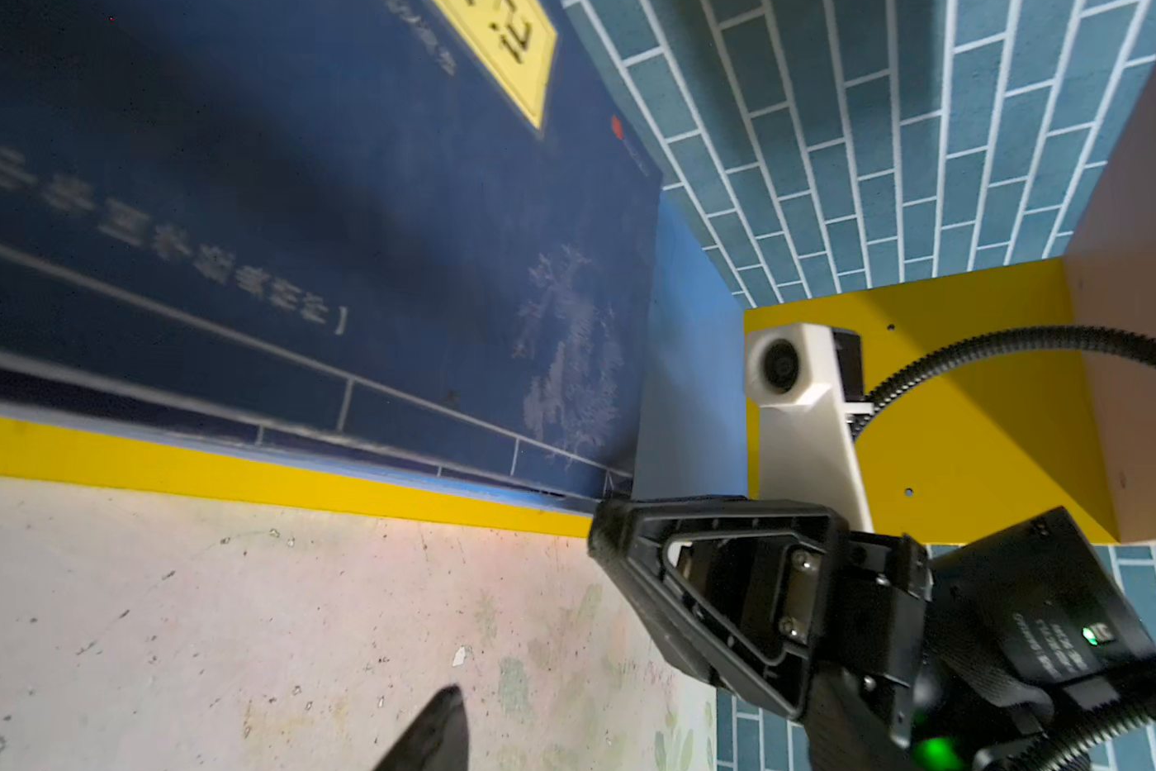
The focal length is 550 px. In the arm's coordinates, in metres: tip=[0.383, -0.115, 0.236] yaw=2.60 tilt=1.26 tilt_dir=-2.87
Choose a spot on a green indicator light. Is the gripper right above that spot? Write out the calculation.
Green indicator light: pixel (936, 756)
Spot straight below the gripper: (12, 647)
Error right in the picture ≈ 0.152 m
Error up in the picture ≈ -0.039 m
Picture right, in the arm's axes = (cos(yaw), sin(yaw)) = (cos(2.60), sin(2.60)) = (-0.857, 0.516)
Picture up, in the arm's axes = (-sin(yaw), cos(yaw)) = (-0.516, -0.857)
Move = error right × picture right + error up × picture up = 0.152 × (-0.857, 0.516) + (-0.039) × (-0.516, -0.857) = (-0.110, 0.112) m
New position = tip + move = (0.383, -0.115) + (-0.110, 0.112) = (0.273, -0.003) m
Distance to move = √((-0.110)² + 0.112²) = 0.157 m
Lined up (within 0.02 m)? 0.157 ≥ 0.02, so no
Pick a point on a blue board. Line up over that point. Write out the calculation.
Blue board: pixel (226, 216)
Spot straight below the gripper: (12, 647)
Error right in the picture ≈ -0.055 m (measured parallel to the ground, though from here the point appears right of the landing spot)
Error up in the picture ≈ 0.068 m
Picture right, in the arm's axes = (cos(yaw), sin(yaw)) = (cos(2.60), sin(2.60)) = (-0.857, 0.516)
Picture up, in the arm's axes = (-sin(yaw), cos(yaw)) = (-0.516, -0.857)
Move = error right × picture right + error up × picture up = -0.055 × (-0.857, 0.516) + 0.068 × (-0.516, -0.857) = (0.012, -0.087) m
New position = tip + move = (0.383, -0.115) + (0.012, -0.087) = (0.395, -0.202) m
Distance to move = √(0.012² + (-0.087)²) = 0.088 m
Lined up already (within 0.02 m)? 0.088 ≥ 0.02, so no
